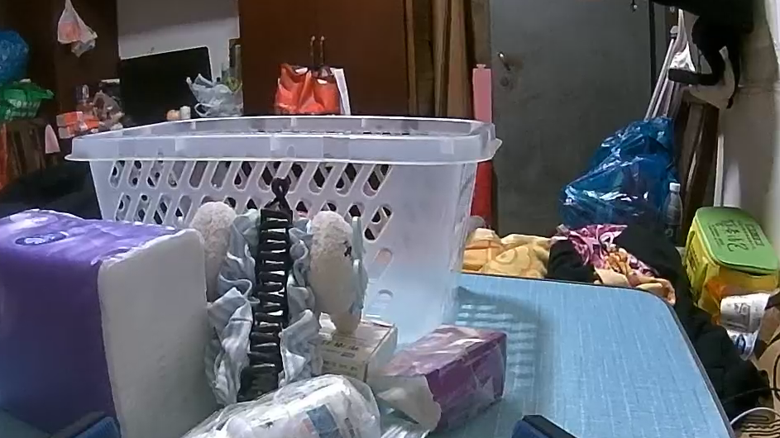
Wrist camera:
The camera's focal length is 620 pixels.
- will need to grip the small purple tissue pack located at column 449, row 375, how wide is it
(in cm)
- 4.6 cm
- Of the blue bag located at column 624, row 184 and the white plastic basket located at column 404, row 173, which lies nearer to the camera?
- the white plastic basket
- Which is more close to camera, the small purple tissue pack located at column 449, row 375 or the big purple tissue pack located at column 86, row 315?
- the big purple tissue pack
